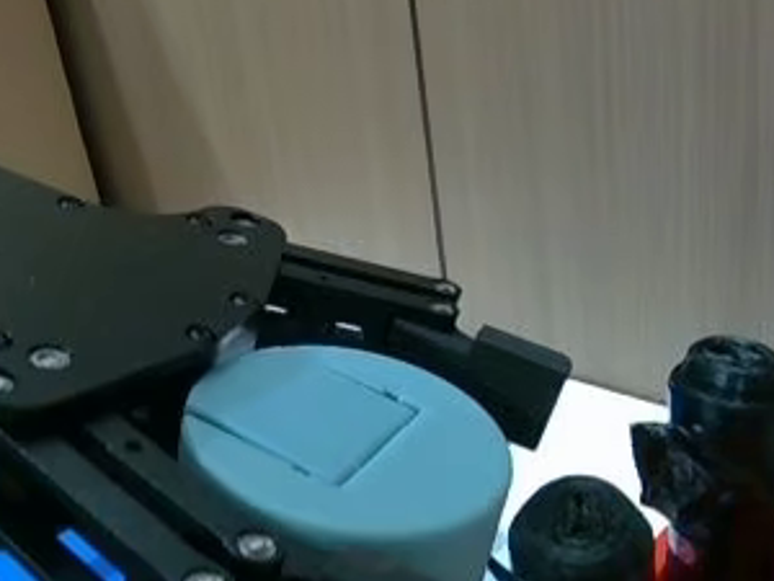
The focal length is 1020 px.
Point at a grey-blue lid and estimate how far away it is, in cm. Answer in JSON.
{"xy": [352, 453], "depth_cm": 14.5}
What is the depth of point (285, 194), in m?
0.78
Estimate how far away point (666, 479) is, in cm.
34.1
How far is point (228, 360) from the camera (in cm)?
16.1
